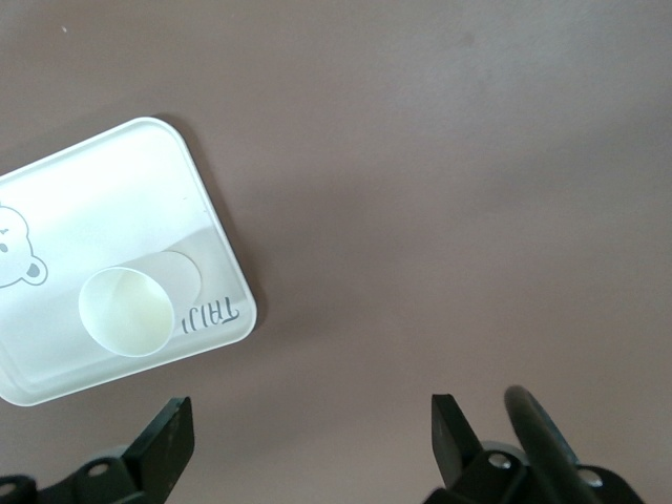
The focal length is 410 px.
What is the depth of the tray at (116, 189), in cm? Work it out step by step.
Physical span ≈ 22.4 cm
Edge pixels: (64, 150), (135, 372)
Apparent span = sqrt((135 - 64)^2 + (372 - 150)^2) = 233 px
Depth = focal length * physical span / apparent span = 410 * 22.4 / 233 = 39.4 cm
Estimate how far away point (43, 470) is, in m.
0.468
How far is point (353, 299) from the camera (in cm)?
38.5
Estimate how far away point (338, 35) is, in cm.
32.5
